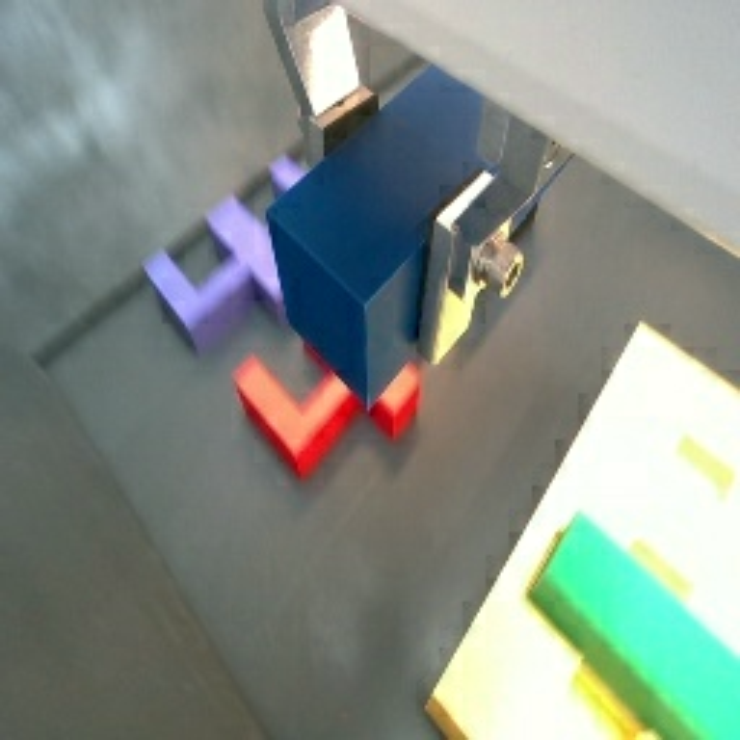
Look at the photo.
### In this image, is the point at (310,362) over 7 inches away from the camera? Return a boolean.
true

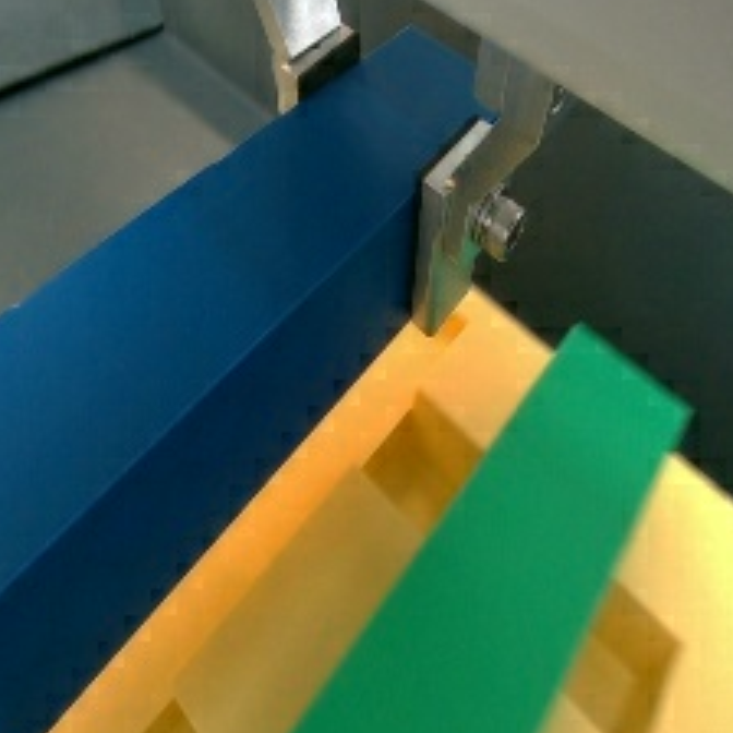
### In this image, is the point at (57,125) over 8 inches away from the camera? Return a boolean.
true

